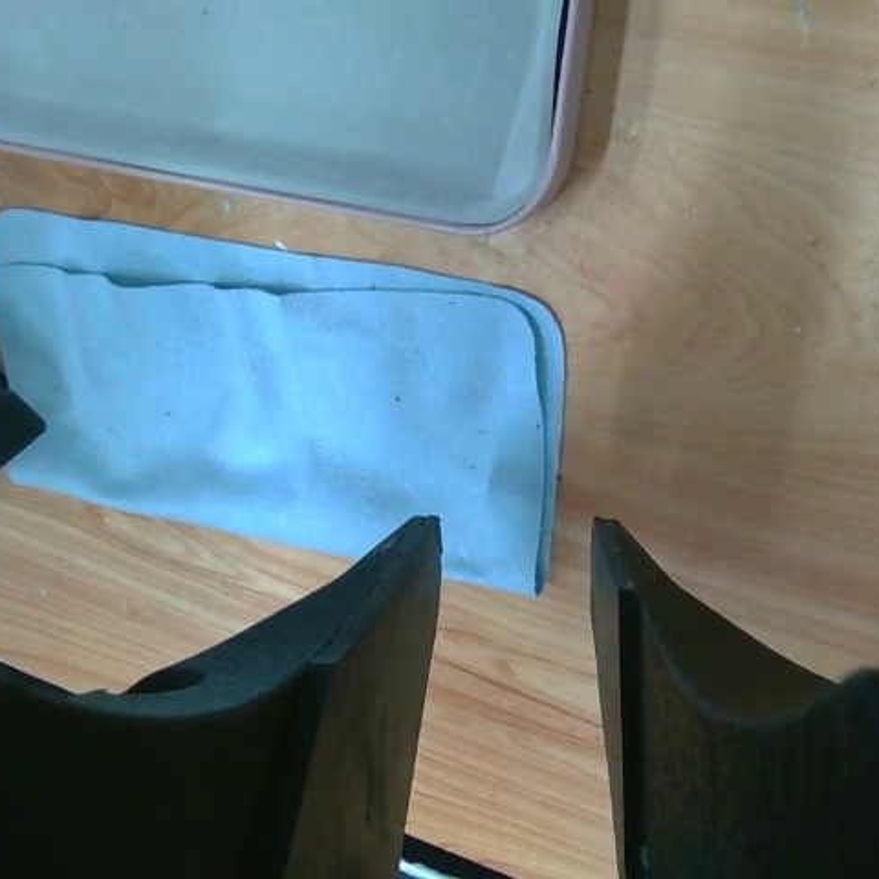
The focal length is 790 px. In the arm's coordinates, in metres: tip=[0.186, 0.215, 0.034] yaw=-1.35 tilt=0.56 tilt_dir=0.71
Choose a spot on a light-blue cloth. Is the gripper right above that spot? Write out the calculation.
Light-blue cloth: pixel (290, 398)
Where the gripper would land: (539, 498)
Gap right in the picture ≈ -0.057 m
Gap up in the picture ≈ 0.017 m
Picture right, in the arm's axes = (cos(yaw), sin(yaw)) = (cos(-1.35), sin(-1.35)) = (0.219, -0.976)
Picture up, in the arm's axes = (-sin(yaw), cos(yaw)) = (0.976, 0.219)
Move = gap right · picture right + gap up · picture up = -0.057 · (0.219, -0.976) + 0.017 · (0.976, 0.219) = (0.004, 0.059) m
Target = tip + move = (0.186, 0.215) + (0.004, 0.059) = (0.190, 0.274) m
Length of the move = √(0.004² + 0.059²) = 0.059 m
Lined up (within 0.02 m)? 0.059 ≥ 0.02, so no
